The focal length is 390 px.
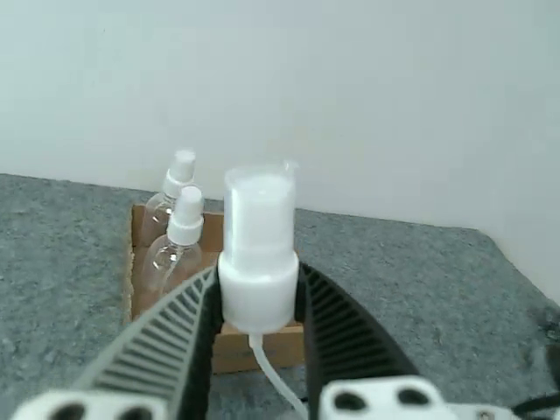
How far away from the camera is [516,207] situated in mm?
717

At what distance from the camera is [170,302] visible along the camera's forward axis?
0.338 ft

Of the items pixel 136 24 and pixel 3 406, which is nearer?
pixel 3 406

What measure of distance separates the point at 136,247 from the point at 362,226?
34.0cm

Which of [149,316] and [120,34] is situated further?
[120,34]

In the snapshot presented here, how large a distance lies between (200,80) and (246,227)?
0.381 meters

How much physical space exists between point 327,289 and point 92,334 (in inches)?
10.85

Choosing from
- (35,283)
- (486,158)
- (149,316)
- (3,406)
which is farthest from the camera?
(486,158)

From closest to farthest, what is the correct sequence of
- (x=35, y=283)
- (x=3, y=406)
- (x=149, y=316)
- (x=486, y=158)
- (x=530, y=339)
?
(x=149, y=316)
(x=3, y=406)
(x=35, y=283)
(x=530, y=339)
(x=486, y=158)

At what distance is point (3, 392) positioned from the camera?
26.2cm

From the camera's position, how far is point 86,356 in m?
0.303

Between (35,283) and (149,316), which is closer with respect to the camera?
(149,316)

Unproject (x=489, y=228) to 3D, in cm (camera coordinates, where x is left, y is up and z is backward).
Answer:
(-41.0, -3.3, -77.4)

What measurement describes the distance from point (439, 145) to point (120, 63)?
46.8 centimetres

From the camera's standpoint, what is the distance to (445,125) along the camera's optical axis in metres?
0.598

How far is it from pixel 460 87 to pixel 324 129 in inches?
8.20

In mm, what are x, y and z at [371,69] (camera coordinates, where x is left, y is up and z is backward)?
(-117, 182, -506)

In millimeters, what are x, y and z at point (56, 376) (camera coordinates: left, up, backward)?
(160, -118, -283)

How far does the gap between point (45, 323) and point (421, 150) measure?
0.537 meters

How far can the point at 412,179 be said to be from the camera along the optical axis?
64.7cm

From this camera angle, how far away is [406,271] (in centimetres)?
53.0

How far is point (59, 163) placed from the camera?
454 mm

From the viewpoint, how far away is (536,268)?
68.0cm
